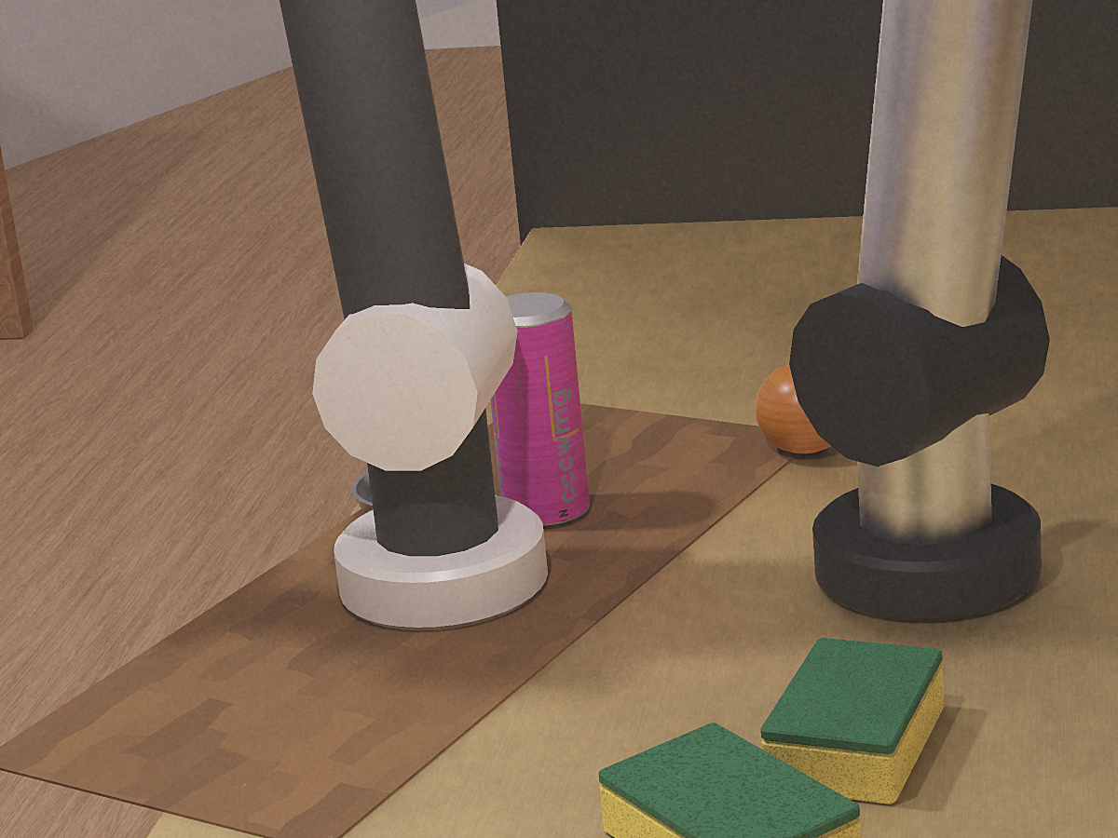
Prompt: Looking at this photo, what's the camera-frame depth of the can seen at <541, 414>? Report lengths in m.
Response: ~1.38 metres

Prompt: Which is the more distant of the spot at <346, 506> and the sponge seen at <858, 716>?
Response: the spot at <346, 506>

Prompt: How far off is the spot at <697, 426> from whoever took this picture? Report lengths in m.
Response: ~1.54 metres

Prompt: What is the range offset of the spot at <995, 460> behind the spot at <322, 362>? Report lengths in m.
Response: ~0.20 metres

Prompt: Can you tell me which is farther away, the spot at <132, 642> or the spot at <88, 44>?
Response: the spot at <88, 44>

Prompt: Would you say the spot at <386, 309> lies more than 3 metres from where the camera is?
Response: no

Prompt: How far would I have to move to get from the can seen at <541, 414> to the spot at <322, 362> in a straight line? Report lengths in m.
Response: ~0.17 metres

